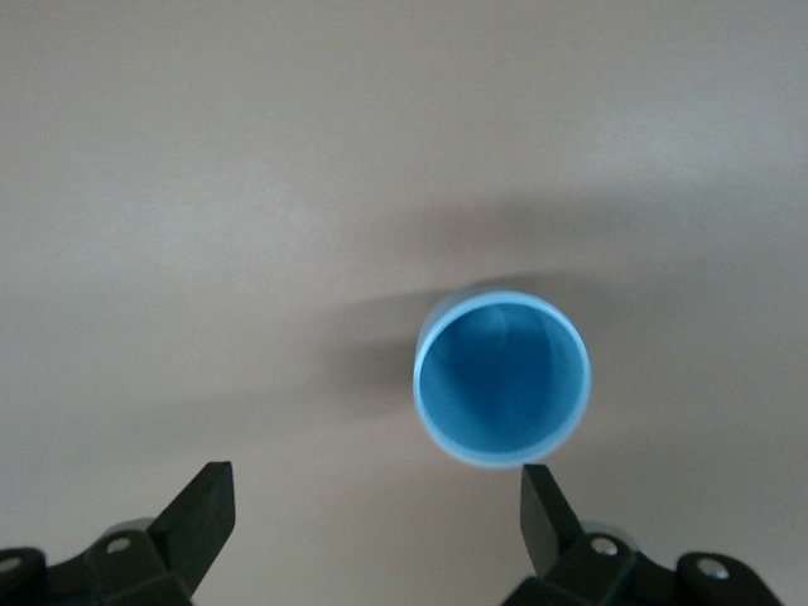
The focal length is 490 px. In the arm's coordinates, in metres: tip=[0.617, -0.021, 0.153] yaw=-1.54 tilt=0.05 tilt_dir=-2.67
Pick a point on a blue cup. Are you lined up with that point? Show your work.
Blue cup: at (503, 375)
Going straight down, the gripper lands at: (387, 376)
Offset right in the image ≈ 0.072 m
Offset up in the image ≈ 0.002 m
Image right, in the arm's axes = (cos(yaw), sin(yaw)) = (cos(-1.54), sin(-1.54)) = (0.031, -1.000)
Image up, in the arm's axes = (-sin(yaw), cos(yaw)) = (1.000, 0.031)
Move = offset right × image right + offset up × image up = 0.072 × (0.031, -1.000) + 0.002 × (1.000, 0.031) = (0.004, -0.072) m
Target = tip + move = (0.617, -0.021) + (0.004, -0.072) = (0.621, -0.093) m
Length of the move = √(0.004² + (-0.072)²) = 0.072 m
Lined up (within 0.02 m)? 0.072 ≥ 0.02, so no
